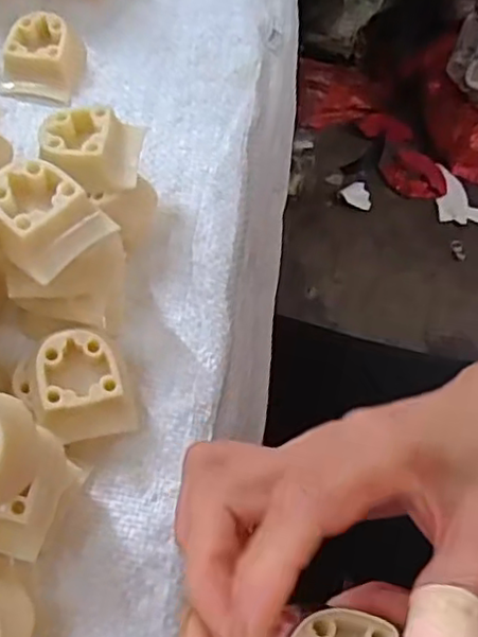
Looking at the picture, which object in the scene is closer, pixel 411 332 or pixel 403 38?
pixel 411 332

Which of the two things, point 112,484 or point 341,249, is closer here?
point 112,484

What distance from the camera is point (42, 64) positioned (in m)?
0.361

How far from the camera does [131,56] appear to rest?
0.379 meters

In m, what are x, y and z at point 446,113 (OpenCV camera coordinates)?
(0.353, -0.340, 1.234)

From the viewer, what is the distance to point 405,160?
1261 mm

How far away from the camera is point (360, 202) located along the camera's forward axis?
121.5cm

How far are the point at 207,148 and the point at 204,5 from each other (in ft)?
0.313

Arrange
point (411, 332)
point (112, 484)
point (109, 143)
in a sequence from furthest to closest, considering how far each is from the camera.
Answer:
point (411, 332) > point (109, 143) > point (112, 484)

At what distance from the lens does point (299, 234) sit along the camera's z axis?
3.870 ft

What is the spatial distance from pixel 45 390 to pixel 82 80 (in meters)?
0.185

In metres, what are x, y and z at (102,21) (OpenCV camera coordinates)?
(-0.073, -0.155, 0.390)

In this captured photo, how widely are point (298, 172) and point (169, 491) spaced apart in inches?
40.91

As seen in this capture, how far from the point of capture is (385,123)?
129.9 centimetres

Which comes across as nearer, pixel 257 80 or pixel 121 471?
pixel 121 471

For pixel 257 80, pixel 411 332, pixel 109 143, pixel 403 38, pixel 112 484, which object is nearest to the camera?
pixel 112 484

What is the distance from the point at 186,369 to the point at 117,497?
0.204 feet

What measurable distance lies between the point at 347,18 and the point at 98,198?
2.959 feet

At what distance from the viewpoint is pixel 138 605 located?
24.1cm

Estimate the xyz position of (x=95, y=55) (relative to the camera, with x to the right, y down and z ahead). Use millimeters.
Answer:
(-75, -135, 380)

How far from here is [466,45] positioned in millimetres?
1130

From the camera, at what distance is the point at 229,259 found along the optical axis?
317mm

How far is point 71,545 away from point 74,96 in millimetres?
229
